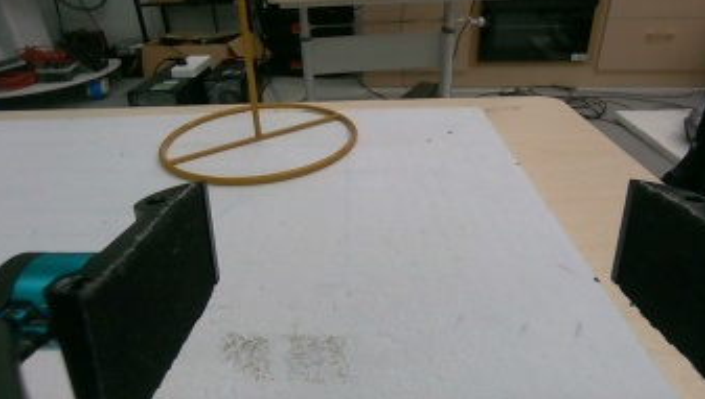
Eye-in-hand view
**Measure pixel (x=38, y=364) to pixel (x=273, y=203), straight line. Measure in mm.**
142

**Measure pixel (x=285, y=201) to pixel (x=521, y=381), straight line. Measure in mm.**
173

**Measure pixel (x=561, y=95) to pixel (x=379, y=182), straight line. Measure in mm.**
2548

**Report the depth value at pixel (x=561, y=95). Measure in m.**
2.499

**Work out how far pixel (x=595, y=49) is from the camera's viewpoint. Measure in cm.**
245.6

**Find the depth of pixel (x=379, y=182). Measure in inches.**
12.0

